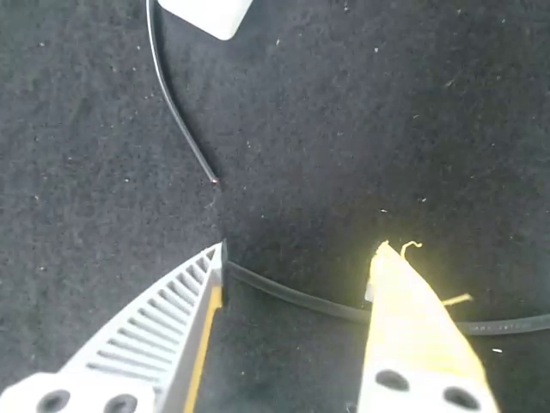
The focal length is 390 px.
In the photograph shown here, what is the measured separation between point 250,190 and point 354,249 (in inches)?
1.69

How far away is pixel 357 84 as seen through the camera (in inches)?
5.54

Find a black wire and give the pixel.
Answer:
[344, 311]

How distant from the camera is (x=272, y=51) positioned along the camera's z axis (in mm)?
140

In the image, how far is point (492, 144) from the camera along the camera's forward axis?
0.140 metres

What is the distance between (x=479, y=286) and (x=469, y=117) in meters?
0.060

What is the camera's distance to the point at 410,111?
5.53 inches

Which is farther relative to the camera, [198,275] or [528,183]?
[528,183]

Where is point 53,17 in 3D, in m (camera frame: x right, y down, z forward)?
(-0.075, -0.065, 0.139)

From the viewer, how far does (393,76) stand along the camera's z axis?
0.141 m

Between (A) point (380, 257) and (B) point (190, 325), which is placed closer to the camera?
(B) point (190, 325)

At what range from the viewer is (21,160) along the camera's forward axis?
139 millimetres

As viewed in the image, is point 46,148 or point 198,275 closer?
point 198,275

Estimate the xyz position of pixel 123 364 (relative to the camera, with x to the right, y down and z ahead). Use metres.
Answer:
(-0.029, 0.033, 0.080)

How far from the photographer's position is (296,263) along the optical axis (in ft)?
0.460

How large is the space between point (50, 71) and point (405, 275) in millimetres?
135

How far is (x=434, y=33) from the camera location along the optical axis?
0.462ft

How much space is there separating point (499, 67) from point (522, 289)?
0.261 ft
